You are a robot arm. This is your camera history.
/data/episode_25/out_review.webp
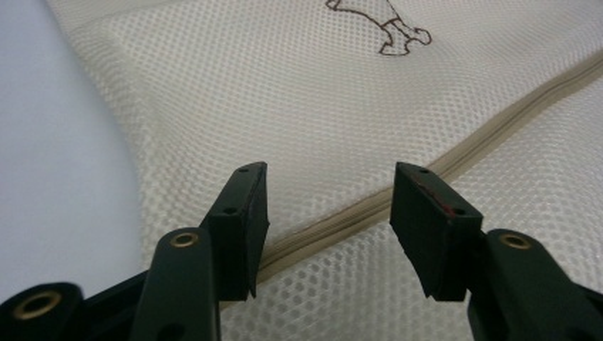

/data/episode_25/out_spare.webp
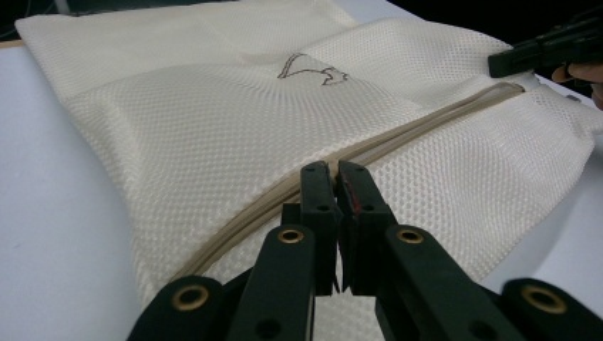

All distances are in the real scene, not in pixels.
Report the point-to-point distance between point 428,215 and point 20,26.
41.9 centimetres
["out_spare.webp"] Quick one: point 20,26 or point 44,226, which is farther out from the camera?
point 20,26
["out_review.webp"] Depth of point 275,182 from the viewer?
13.3 centimetres
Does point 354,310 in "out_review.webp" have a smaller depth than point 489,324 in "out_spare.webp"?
no
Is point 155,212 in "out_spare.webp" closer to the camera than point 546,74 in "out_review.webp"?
yes
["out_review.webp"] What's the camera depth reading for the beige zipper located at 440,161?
13.9 centimetres
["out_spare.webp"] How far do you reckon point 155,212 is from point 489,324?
14.6 centimetres
